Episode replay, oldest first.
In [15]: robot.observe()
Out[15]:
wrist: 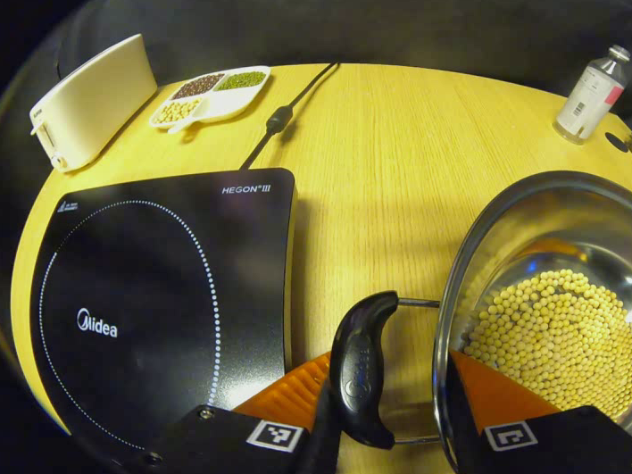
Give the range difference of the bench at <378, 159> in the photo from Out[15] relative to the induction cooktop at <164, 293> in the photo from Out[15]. Approximately 10 cm.
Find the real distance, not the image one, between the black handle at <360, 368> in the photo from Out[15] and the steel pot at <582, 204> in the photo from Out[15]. Approximately 18 cm.
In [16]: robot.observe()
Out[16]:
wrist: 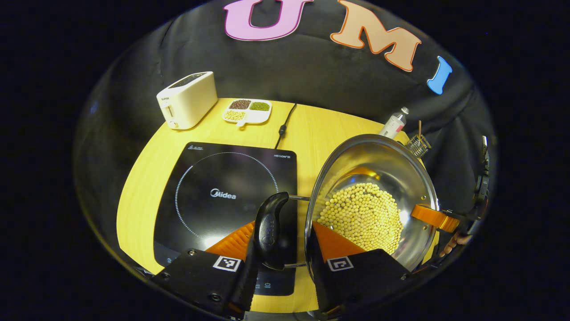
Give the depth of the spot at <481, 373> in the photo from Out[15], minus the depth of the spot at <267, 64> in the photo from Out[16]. -29 cm.
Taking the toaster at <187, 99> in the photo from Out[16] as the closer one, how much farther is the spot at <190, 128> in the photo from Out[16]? Approximately 8 cm.
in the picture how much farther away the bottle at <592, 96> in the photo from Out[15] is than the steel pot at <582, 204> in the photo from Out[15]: Approximately 5 cm.
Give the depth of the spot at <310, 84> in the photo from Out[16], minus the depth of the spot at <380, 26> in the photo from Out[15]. 14 cm.
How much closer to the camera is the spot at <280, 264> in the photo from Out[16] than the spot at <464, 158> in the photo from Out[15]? 15 cm.
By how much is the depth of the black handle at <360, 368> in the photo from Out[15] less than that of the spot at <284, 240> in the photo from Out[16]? 9 cm.
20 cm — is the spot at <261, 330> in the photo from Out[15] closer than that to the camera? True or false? True.
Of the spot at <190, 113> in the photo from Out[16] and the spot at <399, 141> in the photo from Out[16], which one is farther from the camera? The spot at <399, 141> in the photo from Out[16].
